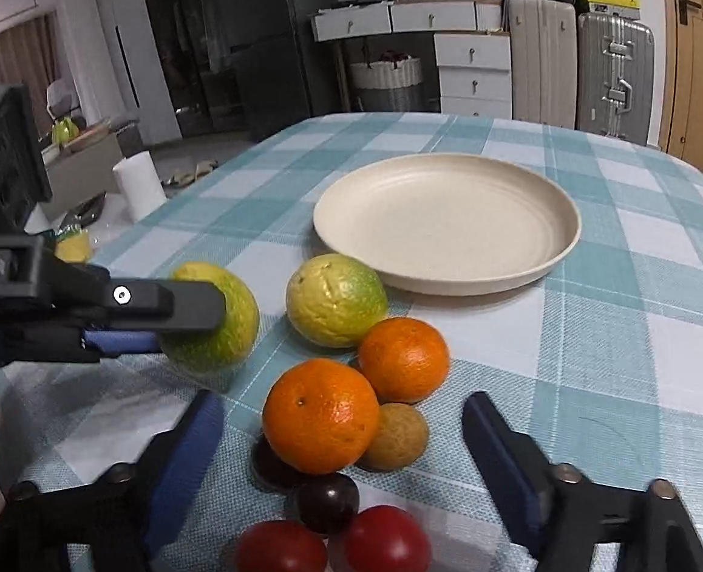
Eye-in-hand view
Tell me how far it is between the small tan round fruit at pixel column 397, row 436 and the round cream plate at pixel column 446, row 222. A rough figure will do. Roughly 8 inches.
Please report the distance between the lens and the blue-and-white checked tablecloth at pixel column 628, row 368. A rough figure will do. Roughly 6 inches.
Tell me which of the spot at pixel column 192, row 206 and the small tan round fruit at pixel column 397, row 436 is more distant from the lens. The spot at pixel column 192, row 206.
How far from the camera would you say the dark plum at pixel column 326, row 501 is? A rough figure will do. Roughly 4 inches.
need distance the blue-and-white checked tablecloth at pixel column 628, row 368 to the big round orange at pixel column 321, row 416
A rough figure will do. Roughly 6 inches.
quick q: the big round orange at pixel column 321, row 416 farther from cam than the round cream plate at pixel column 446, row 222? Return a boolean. False
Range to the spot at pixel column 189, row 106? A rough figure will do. Roughly 94 inches.
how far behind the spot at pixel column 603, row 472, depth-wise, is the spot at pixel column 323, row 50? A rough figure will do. Roughly 66 inches.
